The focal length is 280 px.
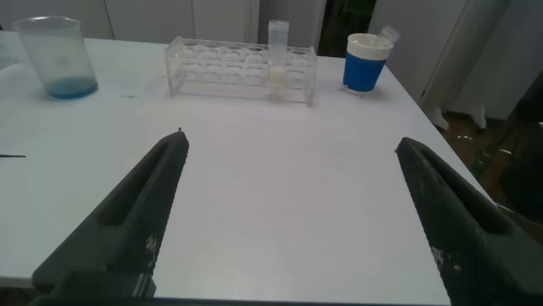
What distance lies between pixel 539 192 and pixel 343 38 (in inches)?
75.77

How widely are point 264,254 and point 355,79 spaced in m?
0.368

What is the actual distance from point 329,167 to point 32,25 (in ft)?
1.501

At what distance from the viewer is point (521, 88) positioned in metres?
1.637

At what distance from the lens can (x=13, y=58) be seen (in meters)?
0.519

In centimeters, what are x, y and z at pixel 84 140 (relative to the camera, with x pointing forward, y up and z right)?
(35.3, 2.0, -23.9)

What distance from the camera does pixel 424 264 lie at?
0.817 ft

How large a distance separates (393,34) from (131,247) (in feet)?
1.698

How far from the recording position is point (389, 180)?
13.09 inches

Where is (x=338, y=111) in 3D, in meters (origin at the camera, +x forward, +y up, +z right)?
(0.452, 0.072, 0.113)

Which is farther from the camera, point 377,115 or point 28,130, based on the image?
point 377,115

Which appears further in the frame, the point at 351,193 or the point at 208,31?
the point at 208,31

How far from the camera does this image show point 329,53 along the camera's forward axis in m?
2.530

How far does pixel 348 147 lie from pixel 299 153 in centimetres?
7.1

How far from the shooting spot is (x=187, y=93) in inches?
18.31

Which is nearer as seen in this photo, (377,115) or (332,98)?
(377,115)

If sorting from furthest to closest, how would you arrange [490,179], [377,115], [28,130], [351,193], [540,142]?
[490,179], [540,142], [377,115], [28,130], [351,193]

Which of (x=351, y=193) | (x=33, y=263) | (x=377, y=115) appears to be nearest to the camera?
(x=33, y=263)

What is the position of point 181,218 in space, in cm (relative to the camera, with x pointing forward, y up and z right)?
(27.0, -6.2, -8.7)

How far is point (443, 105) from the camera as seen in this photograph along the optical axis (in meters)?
1.768

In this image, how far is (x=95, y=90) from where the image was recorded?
0.454 meters

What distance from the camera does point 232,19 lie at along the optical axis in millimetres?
1066

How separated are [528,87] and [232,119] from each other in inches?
79.97
